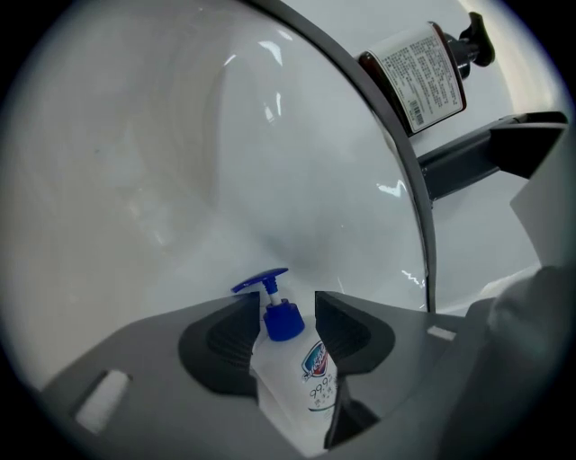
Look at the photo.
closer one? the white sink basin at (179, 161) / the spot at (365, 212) the white sink basin at (179, 161)
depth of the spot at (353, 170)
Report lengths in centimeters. 8.5 centimeters
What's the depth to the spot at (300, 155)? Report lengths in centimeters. 7.7 centimeters
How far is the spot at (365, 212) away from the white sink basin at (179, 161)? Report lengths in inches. 5.4 inches
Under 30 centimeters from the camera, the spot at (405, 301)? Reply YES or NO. YES
